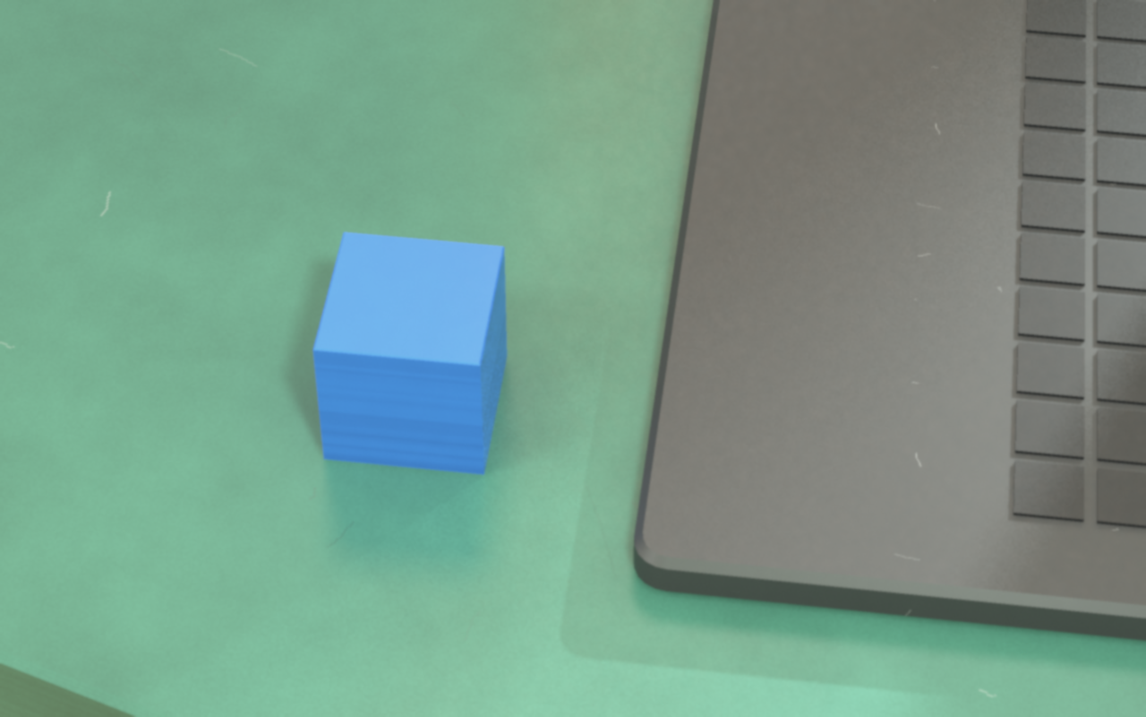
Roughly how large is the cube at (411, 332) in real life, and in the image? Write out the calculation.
Real size ≈ 5.4 cm
Edge pixels: (399, 465), (420, 239)
Size in the image = √((420 - 399)² + (465 - 239)²) = 227 px
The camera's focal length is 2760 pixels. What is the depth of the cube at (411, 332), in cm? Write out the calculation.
Distance from the camera = focal length × real size / size in the image = 2760 × 5.4 / 227 = 65.7 cm
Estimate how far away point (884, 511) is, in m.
0.63
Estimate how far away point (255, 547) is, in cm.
64.0
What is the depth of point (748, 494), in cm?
63.5
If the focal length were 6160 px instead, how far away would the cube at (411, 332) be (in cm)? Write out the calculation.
Distance from the camera = focal length × real size / size in the image = 6160 × 5.4 / 227 = 146.5 cm
